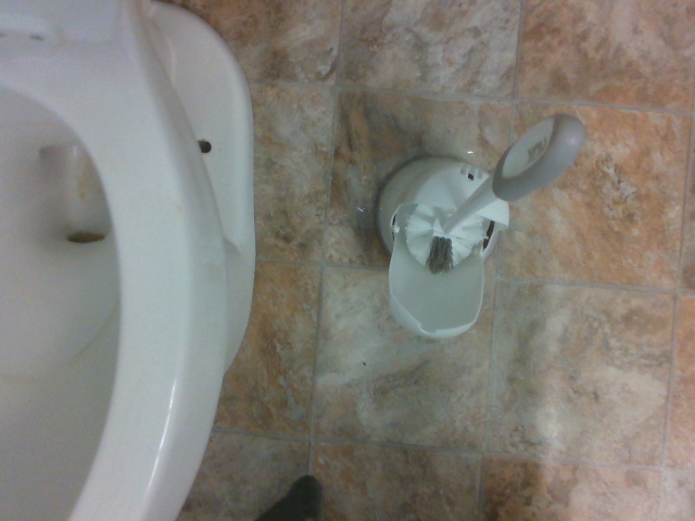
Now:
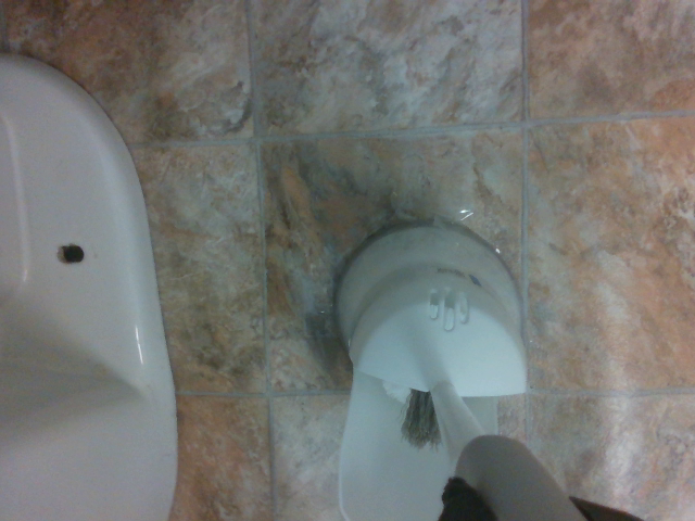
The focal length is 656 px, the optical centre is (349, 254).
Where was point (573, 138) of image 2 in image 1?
[543, 113]
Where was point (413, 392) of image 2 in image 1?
[435, 238]
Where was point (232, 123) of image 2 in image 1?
[322, 74]
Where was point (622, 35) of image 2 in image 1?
[579, 53]
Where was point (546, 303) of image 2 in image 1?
[516, 218]
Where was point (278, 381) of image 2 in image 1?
[330, 255]
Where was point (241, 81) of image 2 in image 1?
[332, 48]
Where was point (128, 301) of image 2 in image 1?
[236, 184]
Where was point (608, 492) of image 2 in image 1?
[547, 349]
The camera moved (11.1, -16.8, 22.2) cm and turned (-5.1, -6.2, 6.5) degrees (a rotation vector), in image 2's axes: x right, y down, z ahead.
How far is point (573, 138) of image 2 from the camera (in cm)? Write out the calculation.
Same point in image 1: (543, 113)
Lens distortion: small
With the camera's turn undone = (543, 113) rotated by (5.1, 6.2, -6.5) degrees = (607, 17)
Parallax in y = 17 - 138 = -121 px
Pixels from centre = 17 - 254 = -237 px
Depth = (focal length · move down - pixels from centre · move ahead) / parallax = (656 · (-16.8) - (-237) · 22.2) / (-121) = (-11020.8 - (-5261.4)) / (-121) = -5759.4 / (-121) = 47.6 cm
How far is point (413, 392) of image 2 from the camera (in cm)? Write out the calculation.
Same point in image 1: (435, 238)
Lens distortion: small
With the camera's turn undone = (435, 238) rotated by (5.1, 6.2, -6.5) degrees = (503, 164)
Parallax in y = 164 - 392 = -228 px
Pixels from centre = 164 - 254 = -90 px
Depth = (focal length · move down - pixels from centre · move ahead) / parallax = (656 · (-16.8) - (-90) · 22.2) / (-228) = (-11020.8 - (-1998)) / (-228) = -9022.8 / (-228) = 39.6 cm
